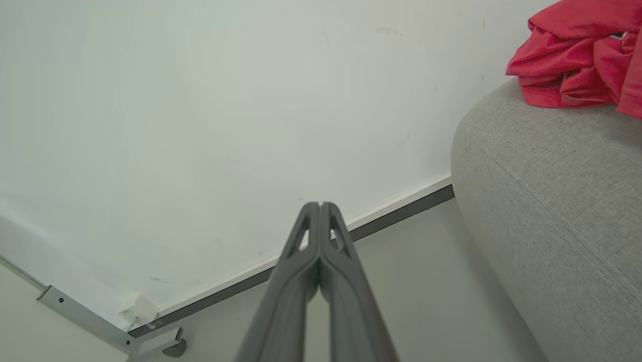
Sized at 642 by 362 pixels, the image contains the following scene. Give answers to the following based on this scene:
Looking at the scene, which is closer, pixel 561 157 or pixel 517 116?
pixel 561 157

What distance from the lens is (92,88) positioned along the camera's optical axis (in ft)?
2.037

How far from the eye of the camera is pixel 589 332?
0.196 metres

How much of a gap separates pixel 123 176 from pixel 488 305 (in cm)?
84.4

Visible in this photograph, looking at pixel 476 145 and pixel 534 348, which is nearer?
pixel 476 145

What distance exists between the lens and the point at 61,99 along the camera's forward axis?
633mm

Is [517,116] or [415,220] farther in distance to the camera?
[415,220]

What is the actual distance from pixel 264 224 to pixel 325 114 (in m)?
0.346

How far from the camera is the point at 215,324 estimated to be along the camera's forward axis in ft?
2.934

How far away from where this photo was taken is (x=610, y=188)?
0.686 ft

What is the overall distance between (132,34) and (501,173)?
0.658 m

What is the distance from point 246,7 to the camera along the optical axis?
1.795 ft

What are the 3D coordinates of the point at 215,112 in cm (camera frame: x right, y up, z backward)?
(-22.7, 14.6, -64.9)

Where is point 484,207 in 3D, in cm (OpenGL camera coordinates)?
(18.5, -3.0, -33.5)

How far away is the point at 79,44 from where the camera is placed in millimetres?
576

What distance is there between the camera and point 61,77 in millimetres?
609

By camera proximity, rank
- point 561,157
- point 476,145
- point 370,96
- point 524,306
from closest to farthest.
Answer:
point 561,157 → point 524,306 → point 476,145 → point 370,96

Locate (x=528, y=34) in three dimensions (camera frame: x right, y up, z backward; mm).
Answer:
(395, 279, -566)

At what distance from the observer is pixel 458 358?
1.586ft

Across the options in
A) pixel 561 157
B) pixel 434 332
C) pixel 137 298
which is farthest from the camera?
pixel 137 298

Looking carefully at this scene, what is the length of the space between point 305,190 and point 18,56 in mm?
647

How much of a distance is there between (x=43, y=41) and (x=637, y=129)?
88.3 centimetres

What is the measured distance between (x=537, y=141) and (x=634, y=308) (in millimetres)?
162
